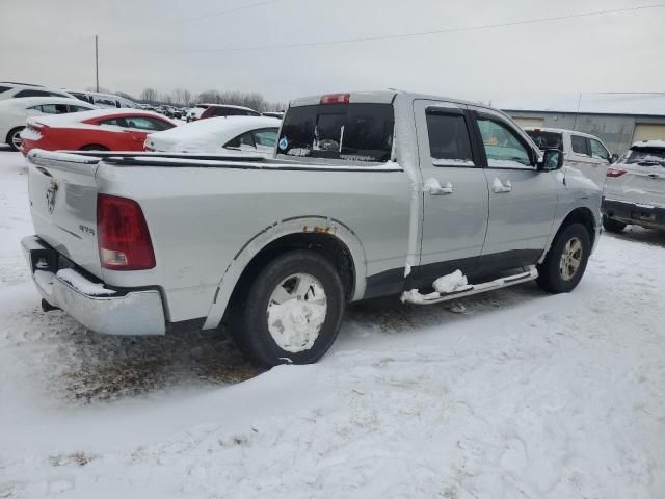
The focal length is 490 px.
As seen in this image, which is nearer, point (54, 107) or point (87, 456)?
point (87, 456)

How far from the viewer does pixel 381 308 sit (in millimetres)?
4656

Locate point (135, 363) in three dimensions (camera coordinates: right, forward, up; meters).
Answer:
(-1.32, 3.29, -0.77)

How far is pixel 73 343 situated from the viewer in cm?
342

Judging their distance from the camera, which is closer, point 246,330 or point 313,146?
point 246,330

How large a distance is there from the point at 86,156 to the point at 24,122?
37.3 feet

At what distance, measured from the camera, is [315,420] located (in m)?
2.74

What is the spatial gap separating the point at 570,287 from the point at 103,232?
494 cm

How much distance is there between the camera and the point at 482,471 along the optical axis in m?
2.43

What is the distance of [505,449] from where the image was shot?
2615mm

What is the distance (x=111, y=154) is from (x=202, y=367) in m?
1.57

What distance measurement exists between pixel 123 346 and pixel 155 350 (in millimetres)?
224

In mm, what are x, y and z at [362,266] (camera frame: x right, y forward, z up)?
(211, 3486, -122)

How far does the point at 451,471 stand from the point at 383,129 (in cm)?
247

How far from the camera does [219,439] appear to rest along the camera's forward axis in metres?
2.54

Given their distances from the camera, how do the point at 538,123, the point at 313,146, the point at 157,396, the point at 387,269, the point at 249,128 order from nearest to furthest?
the point at 157,396 < the point at 387,269 < the point at 313,146 < the point at 249,128 < the point at 538,123

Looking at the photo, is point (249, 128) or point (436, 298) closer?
point (436, 298)

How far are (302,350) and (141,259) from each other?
4.19ft

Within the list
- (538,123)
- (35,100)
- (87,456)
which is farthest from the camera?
(538,123)

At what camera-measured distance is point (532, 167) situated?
4.70 meters

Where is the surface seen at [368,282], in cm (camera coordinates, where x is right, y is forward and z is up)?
(26, 357, -24)

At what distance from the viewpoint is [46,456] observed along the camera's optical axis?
2.33 meters

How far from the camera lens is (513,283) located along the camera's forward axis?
4.75m
